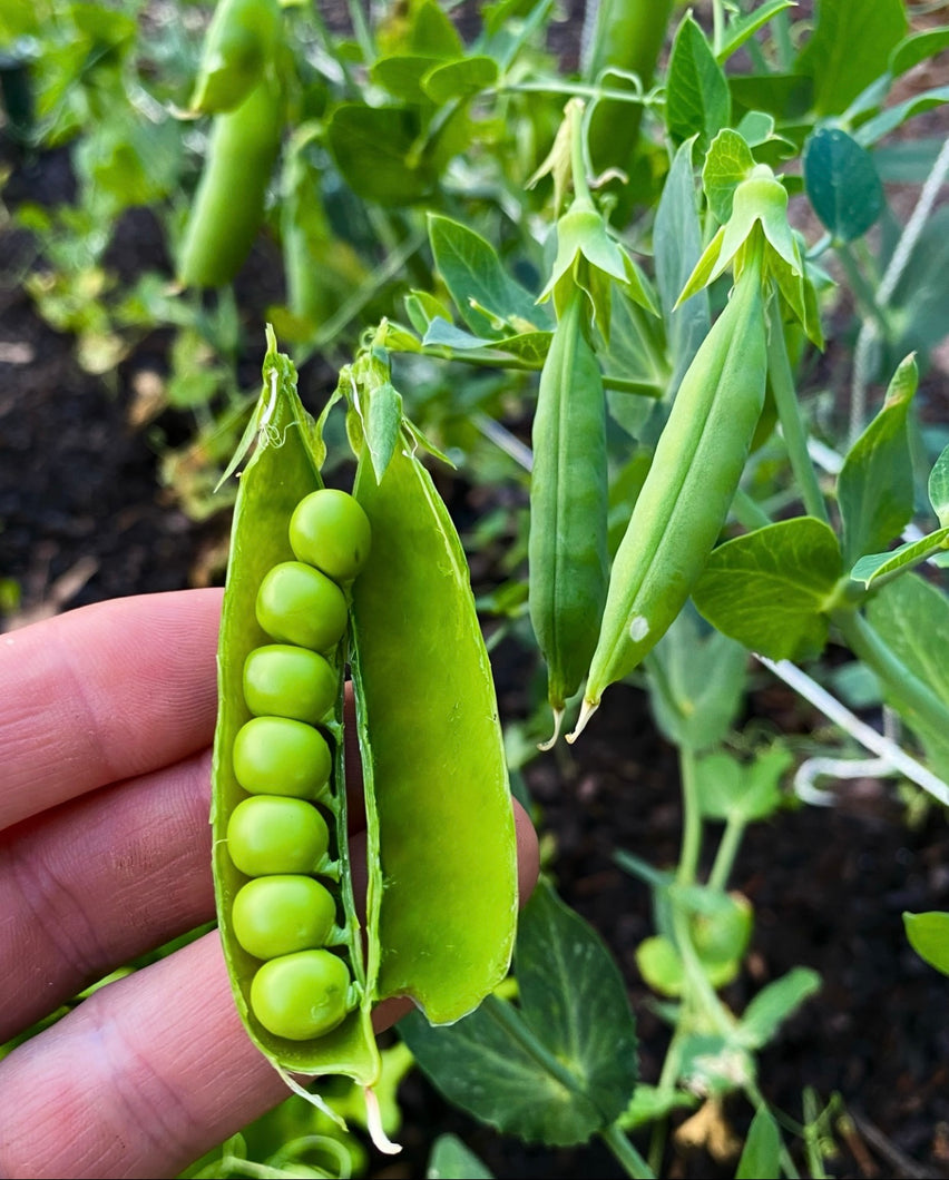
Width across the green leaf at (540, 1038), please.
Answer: around 2.9 cm
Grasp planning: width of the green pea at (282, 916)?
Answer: around 0.8 cm
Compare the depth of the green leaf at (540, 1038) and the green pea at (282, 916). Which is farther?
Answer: the green leaf
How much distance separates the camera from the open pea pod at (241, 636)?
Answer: around 17.0 cm
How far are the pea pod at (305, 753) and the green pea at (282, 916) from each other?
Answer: around 1.7 cm
